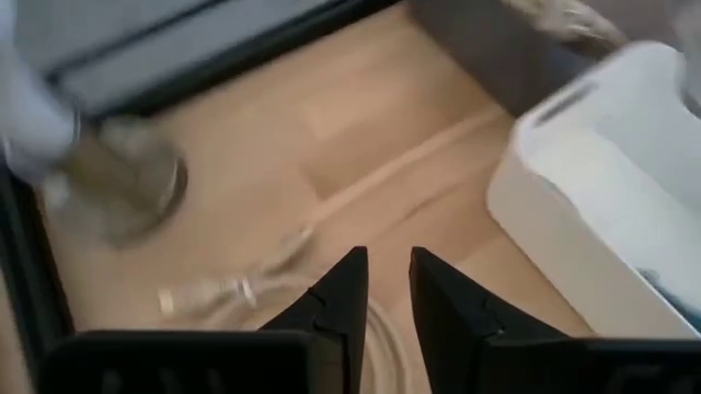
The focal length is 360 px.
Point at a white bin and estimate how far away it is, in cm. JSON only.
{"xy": [595, 196], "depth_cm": 27.4}
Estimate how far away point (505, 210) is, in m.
0.25
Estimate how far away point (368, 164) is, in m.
0.29
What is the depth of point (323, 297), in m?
0.07
